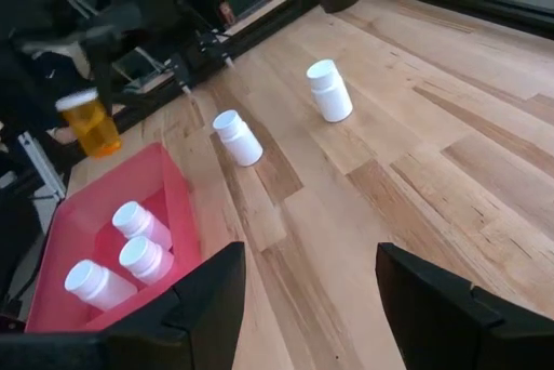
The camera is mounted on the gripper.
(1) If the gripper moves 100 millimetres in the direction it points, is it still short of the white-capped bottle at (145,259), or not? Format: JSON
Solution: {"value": true}
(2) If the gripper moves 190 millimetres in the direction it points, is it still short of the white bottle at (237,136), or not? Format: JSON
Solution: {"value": true}
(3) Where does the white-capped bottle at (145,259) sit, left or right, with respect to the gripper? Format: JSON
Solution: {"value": "left"}
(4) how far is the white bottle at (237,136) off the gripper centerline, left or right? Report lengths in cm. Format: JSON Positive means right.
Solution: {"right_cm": -6.7}
